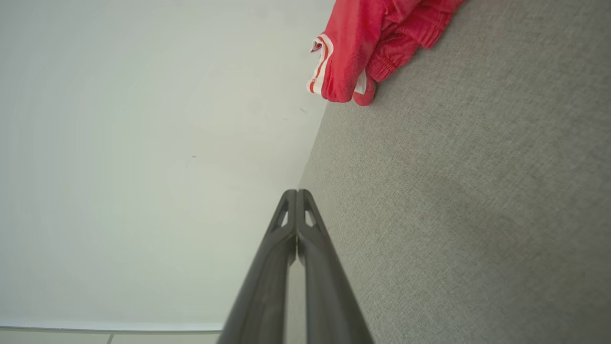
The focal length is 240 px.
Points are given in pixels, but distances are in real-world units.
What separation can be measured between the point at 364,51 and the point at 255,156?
0.46 meters

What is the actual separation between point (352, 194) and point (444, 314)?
0.423ft

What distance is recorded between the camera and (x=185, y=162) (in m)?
0.58

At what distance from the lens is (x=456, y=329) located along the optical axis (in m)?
0.13

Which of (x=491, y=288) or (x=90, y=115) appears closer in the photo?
(x=491, y=288)

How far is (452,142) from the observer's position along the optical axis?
14.6 centimetres

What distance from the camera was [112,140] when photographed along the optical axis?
0.52 m

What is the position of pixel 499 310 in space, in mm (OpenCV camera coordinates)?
(95, 68, 109)

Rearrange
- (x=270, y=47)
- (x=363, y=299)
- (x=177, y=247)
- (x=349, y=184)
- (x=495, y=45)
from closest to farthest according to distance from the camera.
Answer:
1. (x=495, y=45)
2. (x=363, y=299)
3. (x=349, y=184)
4. (x=270, y=47)
5. (x=177, y=247)

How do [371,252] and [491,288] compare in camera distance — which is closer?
[491,288]

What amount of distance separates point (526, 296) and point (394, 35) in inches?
7.19

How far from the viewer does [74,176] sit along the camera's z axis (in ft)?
1.81

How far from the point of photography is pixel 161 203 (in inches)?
24.62

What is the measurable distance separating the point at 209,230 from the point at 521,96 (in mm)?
740

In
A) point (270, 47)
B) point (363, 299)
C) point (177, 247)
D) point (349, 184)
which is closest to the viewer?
point (363, 299)

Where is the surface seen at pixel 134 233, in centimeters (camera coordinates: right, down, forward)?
(-48.8, 18.0, 66.4)

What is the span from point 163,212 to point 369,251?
2.059 ft

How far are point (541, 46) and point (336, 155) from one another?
0.693 feet

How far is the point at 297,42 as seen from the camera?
477 millimetres

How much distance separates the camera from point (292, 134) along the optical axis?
1.925 ft

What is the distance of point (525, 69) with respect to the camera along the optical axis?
11.2cm

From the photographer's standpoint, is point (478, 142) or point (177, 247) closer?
point (478, 142)

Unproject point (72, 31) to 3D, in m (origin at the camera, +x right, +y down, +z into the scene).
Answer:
(-0.414, -0.250, 0.395)
